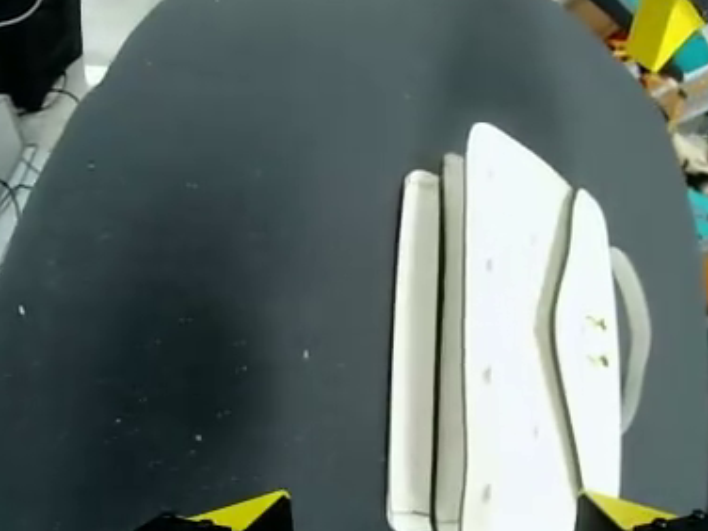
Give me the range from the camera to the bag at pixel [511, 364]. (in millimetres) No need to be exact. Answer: Around 154 millimeters.
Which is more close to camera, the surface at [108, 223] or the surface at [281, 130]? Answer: The surface at [108, 223].
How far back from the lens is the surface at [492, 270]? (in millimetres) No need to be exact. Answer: Around 164 millimeters.
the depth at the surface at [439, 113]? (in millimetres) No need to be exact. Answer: Around 268 millimeters.
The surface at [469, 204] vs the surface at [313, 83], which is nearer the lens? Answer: The surface at [469, 204].
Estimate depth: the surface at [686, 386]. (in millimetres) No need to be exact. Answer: Around 320 millimeters.
